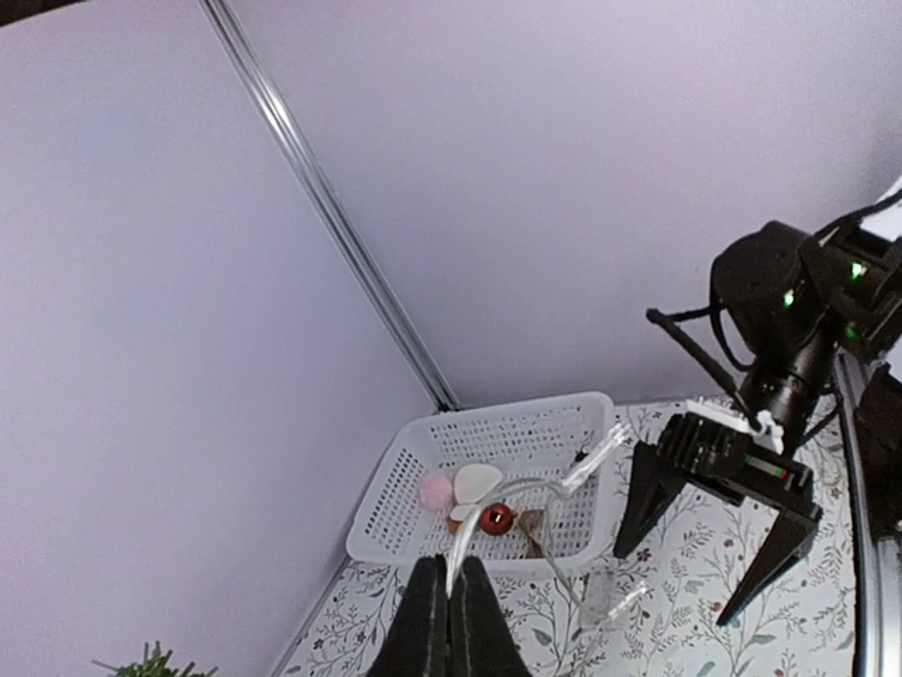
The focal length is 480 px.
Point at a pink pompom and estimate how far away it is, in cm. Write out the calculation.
Pixel: (437, 490)
Edge pixels: (436, 473), (436, 511)
Span in pixels = 511 - 473 = 38 px
Real span ≈ 5.9 cm
Distance = focal length · real span / span in pixels = 480 · 5.9 / 38 = 74.5 cm
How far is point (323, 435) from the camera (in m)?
0.749
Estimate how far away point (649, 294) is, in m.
0.663
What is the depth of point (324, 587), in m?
0.688
